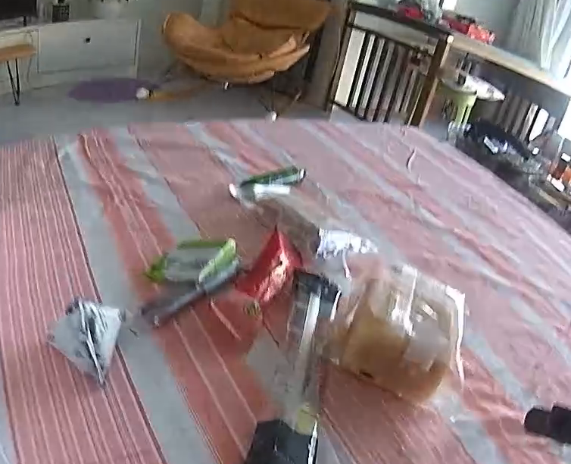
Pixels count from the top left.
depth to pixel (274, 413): 28 cm
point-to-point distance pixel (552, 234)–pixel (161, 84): 213 cm
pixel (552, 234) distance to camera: 67 cm
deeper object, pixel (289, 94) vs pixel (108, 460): pixel (289, 94)
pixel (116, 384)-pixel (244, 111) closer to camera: pixel (116, 384)
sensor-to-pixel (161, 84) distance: 234 cm
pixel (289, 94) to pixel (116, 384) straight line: 265 cm
